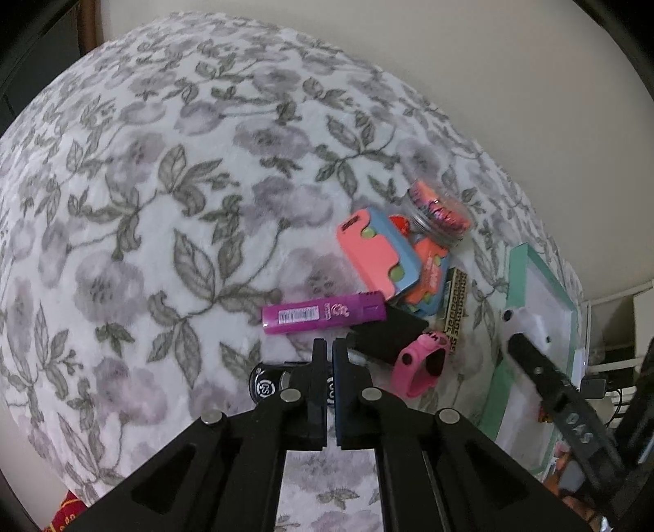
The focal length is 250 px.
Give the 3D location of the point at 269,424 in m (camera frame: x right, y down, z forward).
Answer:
(-0.016, 0.041, 0.063)

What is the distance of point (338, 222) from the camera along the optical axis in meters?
0.202

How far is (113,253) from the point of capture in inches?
5.48

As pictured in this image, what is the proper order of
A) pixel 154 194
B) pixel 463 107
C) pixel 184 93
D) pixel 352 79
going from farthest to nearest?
1. pixel 463 107
2. pixel 352 79
3. pixel 184 93
4. pixel 154 194

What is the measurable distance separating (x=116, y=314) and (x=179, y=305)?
54mm

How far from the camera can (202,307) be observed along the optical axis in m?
0.155

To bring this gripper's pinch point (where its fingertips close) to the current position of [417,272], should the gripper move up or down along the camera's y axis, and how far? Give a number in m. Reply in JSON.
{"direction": "up", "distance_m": 0.041}

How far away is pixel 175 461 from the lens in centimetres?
4.3

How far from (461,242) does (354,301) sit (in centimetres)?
16.5

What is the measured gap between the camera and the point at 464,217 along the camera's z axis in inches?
7.67

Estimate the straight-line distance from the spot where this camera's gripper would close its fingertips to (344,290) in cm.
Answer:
6.6

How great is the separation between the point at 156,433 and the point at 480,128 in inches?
22.21

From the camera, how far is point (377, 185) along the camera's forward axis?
224 millimetres

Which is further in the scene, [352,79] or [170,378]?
[352,79]

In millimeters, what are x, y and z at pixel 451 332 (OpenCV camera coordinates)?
(108, 44, 194)

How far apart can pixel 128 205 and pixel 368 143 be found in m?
0.238

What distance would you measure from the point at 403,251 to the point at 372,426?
0.405ft

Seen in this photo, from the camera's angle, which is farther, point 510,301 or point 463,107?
point 463,107

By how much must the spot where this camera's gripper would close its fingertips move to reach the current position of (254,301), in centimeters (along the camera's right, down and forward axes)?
(-4.8, -2.1, 3.7)

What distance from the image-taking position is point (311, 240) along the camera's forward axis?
19.1 centimetres

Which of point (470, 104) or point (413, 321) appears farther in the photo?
point (470, 104)

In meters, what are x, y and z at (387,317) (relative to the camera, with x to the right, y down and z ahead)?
(0.042, 0.025, 0.166)

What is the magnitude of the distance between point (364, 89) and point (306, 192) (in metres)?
0.213

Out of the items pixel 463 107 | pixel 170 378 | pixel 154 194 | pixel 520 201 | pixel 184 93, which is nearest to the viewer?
pixel 170 378

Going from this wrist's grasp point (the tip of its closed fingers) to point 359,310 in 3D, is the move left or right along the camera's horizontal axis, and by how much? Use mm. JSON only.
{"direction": "right", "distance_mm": 21}

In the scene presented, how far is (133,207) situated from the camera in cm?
15.1

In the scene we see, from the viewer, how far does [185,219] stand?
0.539ft
